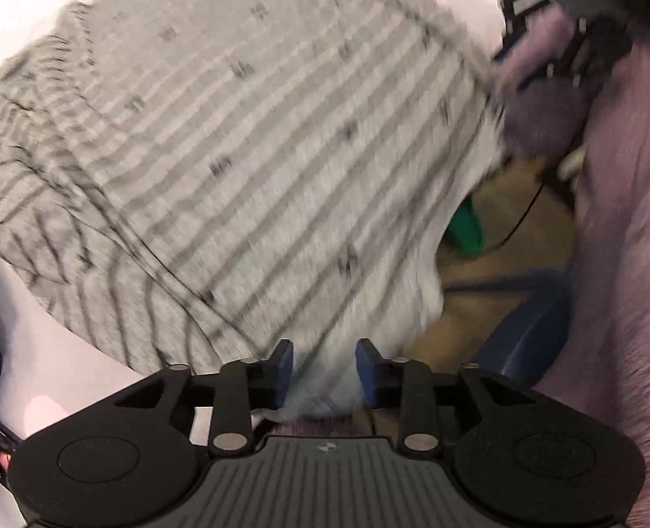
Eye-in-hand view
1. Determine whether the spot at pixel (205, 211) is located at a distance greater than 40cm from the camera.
no
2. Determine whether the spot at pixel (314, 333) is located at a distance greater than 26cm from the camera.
no
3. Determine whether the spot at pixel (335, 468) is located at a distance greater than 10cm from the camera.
no
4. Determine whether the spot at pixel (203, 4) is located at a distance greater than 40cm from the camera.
no
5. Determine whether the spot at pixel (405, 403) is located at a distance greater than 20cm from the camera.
no
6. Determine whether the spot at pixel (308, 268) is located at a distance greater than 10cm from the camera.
yes
